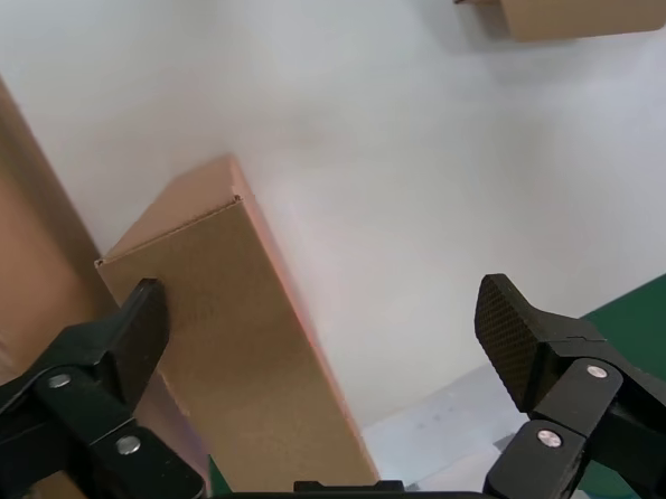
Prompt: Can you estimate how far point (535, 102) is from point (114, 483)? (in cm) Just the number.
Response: 37.8

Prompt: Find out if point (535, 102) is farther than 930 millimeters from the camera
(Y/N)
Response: N.

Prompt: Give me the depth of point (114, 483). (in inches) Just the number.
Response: 3.0

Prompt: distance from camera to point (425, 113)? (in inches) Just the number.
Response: 13.8

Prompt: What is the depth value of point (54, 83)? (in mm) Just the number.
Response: 279

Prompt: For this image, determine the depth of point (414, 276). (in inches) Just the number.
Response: 14.8

